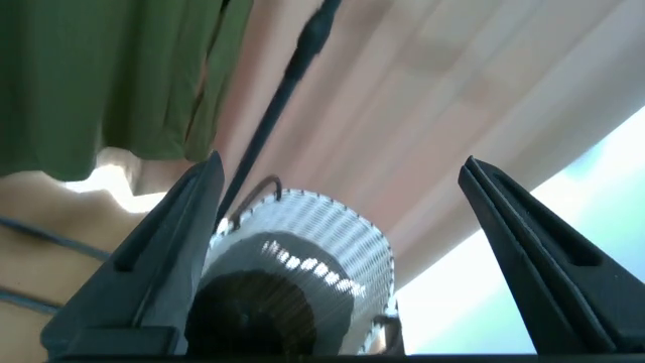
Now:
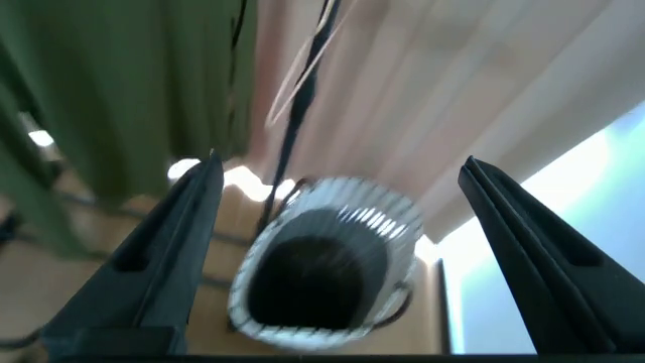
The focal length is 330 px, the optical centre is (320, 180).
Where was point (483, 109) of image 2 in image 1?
[455, 141]
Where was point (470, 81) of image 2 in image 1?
[448, 107]
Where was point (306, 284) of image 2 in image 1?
[245, 334]
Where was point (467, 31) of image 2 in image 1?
[455, 51]
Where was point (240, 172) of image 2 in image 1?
hidden
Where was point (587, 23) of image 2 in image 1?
[554, 64]
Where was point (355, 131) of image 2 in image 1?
[323, 152]
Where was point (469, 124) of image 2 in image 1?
[439, 157]
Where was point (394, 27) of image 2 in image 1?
[388, 33]
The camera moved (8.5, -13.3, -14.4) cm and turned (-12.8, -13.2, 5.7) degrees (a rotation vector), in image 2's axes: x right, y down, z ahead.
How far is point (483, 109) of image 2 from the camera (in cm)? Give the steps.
Match in image 1: (455, 141)
Lens distortion: small
Corrected for the turn = (455, 141) rotated by (12.8, 13.2, -5.7) degrees = (558, 31)
Disparity in y = 31 − 109 = -78 px
Pixels from centre = 31 − 180 = -149 px
Depth = (focal length × move down − pixels from centre × move ahead) / disparity = (330 × (-13.3) − (-149) × (-14.4)) / (-78) = (-4389 − 2145.6) / (-78) = -6534.6 / (-78) = 83.8 cm
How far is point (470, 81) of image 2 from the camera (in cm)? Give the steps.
Match in image 1: (448, 107)
Lens distortion: small
Corrected for the turn = (448, 107) rotated by (12.8, 13.2, -5.7) degrees = (549, -13)
Disparity in y = -13 − 81 = -94 px
Pixels from centre = -13 − 180 = -193 px
Depth = (focal length × move down − pixels from centre × move ahead) / disparity = (330 × (-13.3) − (-193) × (-14.4)) / (-94) = (-4389 − 2779.2) / (-94) = -7168.2 / (-94) = 76.3 cm
